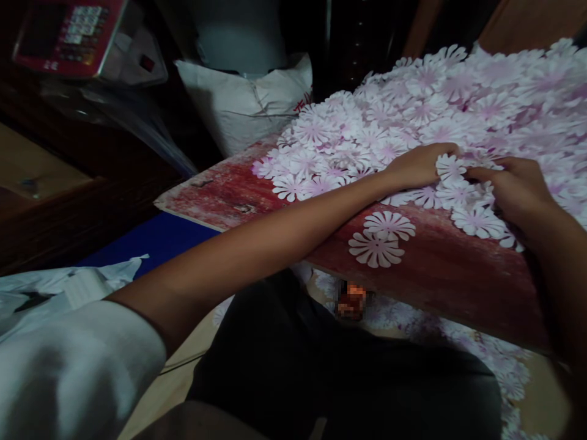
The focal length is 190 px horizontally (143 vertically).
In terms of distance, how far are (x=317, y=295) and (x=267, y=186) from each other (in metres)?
0.500

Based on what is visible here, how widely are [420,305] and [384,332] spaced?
483mm

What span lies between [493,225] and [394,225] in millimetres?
120

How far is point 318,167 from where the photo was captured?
0.284m

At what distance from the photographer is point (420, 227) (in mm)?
215

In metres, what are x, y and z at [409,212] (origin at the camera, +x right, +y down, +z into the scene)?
(0.152, -0.012, 0.231)

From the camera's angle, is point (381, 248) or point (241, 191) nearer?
point (381, 248)

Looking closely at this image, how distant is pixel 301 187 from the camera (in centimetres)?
27.5

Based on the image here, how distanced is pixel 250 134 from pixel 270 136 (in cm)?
12.5

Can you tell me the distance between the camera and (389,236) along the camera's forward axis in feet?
0.651

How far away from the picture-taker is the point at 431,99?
0.257 metres

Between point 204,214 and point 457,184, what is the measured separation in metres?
0.332

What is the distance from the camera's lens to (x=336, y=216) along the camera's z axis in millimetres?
191

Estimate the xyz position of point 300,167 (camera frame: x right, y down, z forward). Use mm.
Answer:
(10, -97, 269)

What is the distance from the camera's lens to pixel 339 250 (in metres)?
0.203

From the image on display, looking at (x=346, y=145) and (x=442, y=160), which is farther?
(x=346, y=145)

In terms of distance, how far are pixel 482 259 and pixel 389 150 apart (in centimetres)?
23.8

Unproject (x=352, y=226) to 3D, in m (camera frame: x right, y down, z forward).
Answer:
(0.072, 0.011, 0.225)

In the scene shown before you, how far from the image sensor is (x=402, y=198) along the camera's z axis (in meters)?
0.243

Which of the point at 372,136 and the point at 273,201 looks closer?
the point at 273,201

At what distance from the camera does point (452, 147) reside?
0.761 ft
